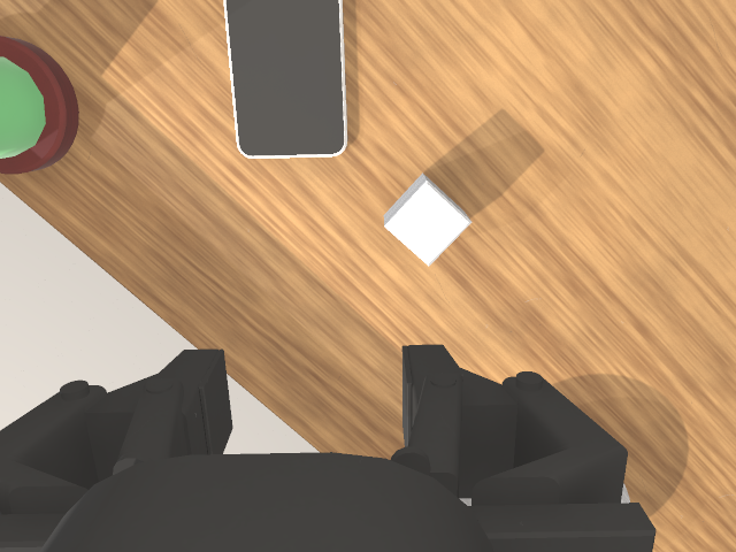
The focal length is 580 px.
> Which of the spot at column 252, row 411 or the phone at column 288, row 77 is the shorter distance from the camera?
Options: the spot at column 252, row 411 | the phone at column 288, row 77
the phone at column 288, row 77
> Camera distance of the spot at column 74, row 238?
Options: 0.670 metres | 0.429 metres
0.429 metres
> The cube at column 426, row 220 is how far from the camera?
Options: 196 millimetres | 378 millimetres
378 millimetres
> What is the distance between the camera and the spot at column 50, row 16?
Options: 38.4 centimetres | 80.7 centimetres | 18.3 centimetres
38.4 centimetres
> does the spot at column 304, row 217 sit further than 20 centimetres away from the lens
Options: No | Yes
Yes
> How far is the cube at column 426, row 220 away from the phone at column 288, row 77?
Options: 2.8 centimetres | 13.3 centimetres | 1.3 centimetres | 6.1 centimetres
13.3 centimetres
